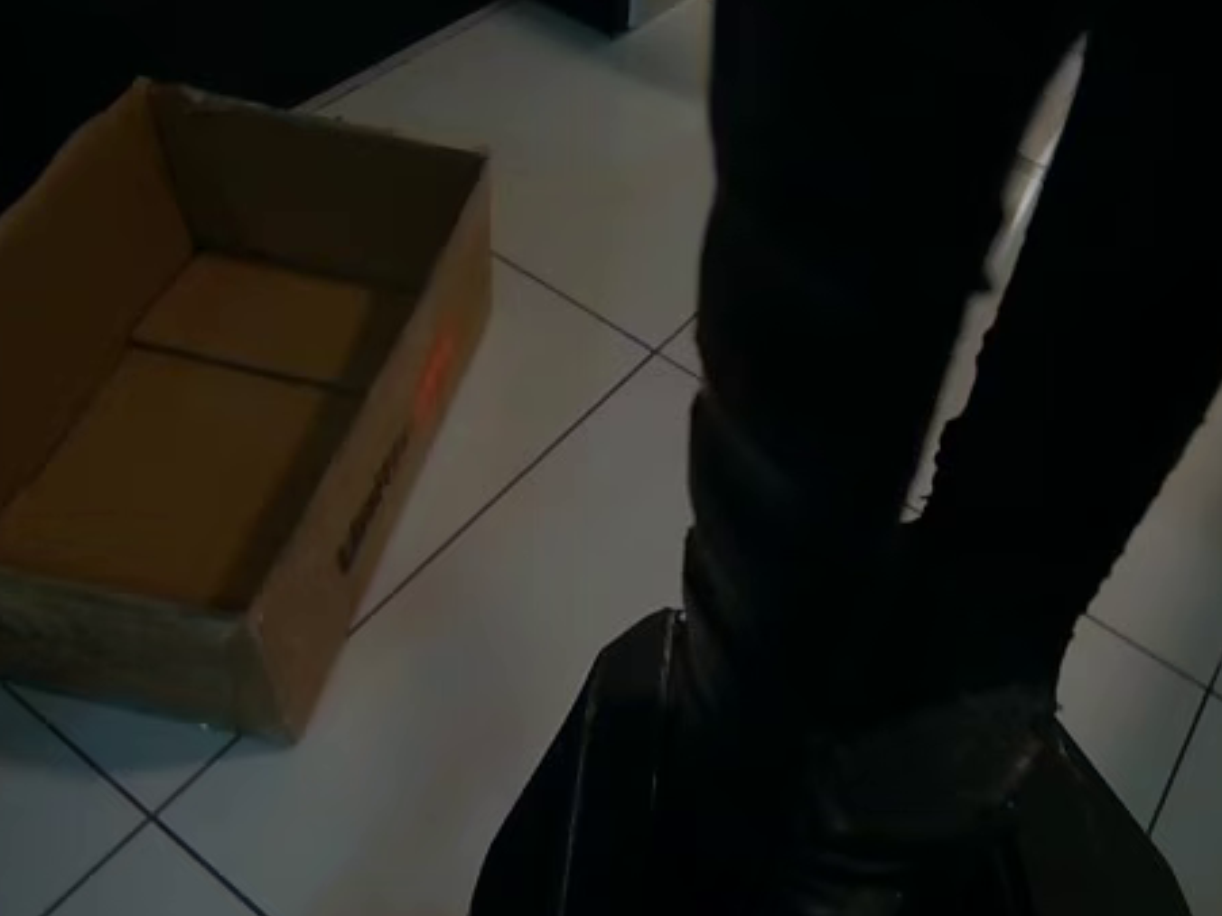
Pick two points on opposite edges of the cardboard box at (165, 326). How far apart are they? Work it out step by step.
True span ≈ 47.0 cm
Endpoints: (83, 696), (216, 98)
Span in the image = √((216 - 83)² + (696 - 98)²) = 613 px
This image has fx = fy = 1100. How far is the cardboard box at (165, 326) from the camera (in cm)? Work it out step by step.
Depth = focal length × true span / span in the image = 1100 × 47.0 / 613 = 84.3 cm
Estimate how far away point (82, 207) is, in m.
0.827
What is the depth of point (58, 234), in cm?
80.7
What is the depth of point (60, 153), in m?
0.806
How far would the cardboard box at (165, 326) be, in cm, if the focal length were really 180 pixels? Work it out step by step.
Depth = focal length × true span / span in the image = 180 × 47.0 / 613 = 13.8 cm
